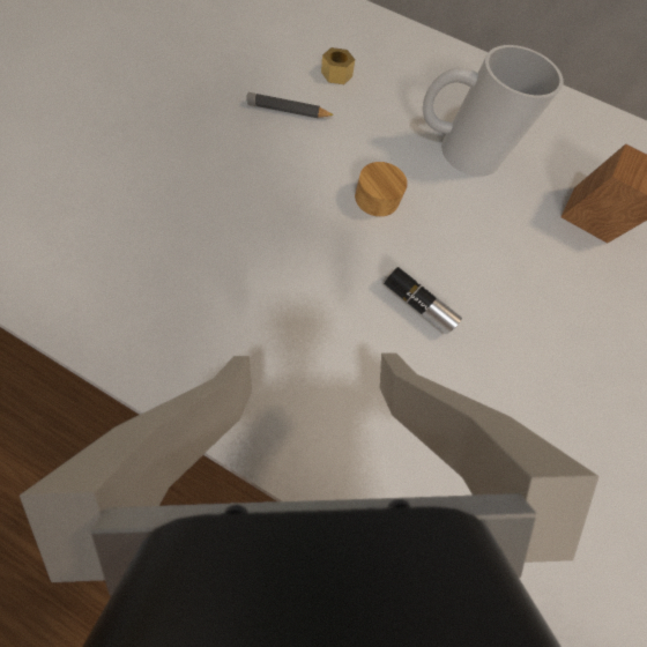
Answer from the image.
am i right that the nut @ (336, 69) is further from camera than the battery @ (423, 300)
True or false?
true
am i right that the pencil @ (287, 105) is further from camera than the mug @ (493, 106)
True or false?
true
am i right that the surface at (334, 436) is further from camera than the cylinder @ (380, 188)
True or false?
false
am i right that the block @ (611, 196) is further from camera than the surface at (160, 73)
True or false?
false
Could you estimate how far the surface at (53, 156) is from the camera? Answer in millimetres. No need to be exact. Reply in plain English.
Approximately 259mm.
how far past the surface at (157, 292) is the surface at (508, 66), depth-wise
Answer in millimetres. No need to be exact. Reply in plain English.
The gap is 35mm.
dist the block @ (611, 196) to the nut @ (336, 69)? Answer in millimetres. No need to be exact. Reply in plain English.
Estimated: 299mm.
